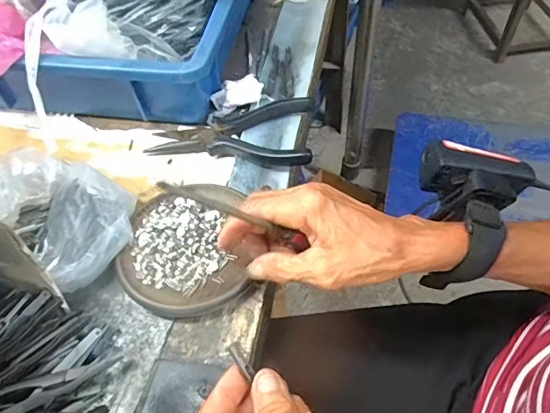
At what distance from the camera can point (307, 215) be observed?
27.3 cm

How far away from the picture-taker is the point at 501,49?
1.50 m

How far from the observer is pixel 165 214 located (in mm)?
367

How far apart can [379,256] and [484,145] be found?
96.5 centimetres

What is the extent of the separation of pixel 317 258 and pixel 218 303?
0.280ft

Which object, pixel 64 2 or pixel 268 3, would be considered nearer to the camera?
pixel 64 2

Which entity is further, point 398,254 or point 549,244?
point 549,244

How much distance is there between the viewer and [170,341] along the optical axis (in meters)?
0.32

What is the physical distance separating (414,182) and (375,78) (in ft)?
1.78

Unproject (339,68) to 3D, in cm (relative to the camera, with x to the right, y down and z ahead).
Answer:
(16.3, -34.8, 116.1)

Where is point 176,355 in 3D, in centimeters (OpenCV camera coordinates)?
(-6.7, 10.1, 31.1)

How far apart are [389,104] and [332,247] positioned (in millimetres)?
1201

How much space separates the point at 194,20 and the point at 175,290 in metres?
0.27

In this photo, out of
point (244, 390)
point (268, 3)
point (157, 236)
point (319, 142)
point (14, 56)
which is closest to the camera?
point (244, 390)

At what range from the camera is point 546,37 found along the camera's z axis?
1490 millimetres

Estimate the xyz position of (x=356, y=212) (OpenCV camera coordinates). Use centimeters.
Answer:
(5.0, 0.4, 28.0)

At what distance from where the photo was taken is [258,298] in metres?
0.33

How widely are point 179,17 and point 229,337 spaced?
306mm

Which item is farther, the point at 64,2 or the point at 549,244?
the point at 64,2

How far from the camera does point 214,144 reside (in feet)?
1.32

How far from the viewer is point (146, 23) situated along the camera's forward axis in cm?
43.6

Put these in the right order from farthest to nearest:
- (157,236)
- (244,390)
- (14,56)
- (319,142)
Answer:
(319,142) > (14,56) > (157,236) > (244,390)

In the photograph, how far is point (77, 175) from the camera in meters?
0.38
